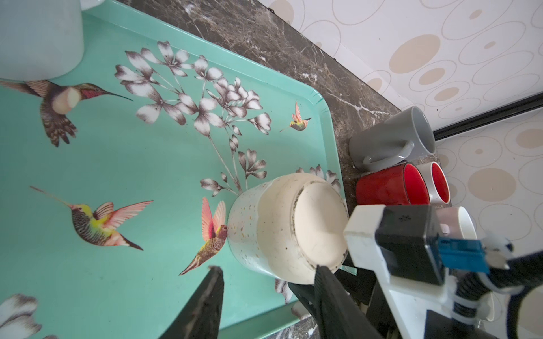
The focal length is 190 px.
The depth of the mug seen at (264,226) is 5.8 inches.
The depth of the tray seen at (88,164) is 6.1 inches.
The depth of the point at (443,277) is 3.8 inches.
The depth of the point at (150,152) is 7.1 inches.
